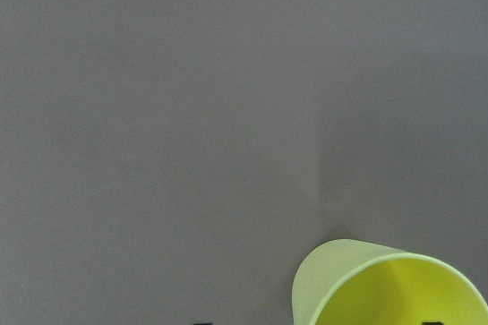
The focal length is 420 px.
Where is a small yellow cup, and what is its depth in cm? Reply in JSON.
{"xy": [421, 294], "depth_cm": 20.4}
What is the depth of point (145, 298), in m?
0.217
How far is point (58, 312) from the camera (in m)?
0.210
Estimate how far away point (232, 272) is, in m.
0.224
